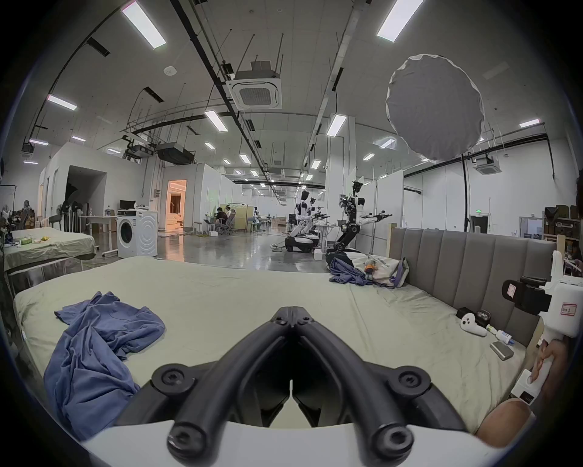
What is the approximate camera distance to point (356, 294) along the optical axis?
78.3 centimetres

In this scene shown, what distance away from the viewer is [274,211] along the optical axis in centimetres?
733.6

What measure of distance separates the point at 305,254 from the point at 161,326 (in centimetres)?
379.4

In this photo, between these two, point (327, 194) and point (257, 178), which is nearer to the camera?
point (327, 194)

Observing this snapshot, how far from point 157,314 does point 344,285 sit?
2.948ft

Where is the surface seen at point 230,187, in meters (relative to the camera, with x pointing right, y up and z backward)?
(-2.762, 2.090, -7.253)

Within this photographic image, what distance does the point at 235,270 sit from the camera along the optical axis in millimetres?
1051

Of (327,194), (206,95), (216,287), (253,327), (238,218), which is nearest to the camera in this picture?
(253,327)

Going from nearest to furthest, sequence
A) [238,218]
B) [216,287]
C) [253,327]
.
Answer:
[253,327] → [216,287] → [238,218]

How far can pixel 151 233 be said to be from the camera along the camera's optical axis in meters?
2.376

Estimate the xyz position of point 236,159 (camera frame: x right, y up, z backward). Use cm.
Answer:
(-252.7, 343.2, -722.5)

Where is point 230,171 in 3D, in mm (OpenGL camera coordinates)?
(-2807, 2930, -7337)

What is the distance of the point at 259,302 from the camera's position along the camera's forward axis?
0.666 metres

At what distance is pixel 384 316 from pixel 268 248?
425.0 centimetres

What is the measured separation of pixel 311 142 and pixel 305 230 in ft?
13.955

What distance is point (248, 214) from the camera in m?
7.106

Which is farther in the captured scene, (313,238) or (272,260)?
(313,238)

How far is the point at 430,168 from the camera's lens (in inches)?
229.58

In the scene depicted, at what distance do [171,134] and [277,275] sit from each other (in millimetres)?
7793

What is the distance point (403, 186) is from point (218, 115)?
4593mm

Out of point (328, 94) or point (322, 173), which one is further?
point (322, 173)

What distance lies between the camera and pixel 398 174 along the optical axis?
97.66 inches

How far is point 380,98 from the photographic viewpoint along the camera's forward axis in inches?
155.33
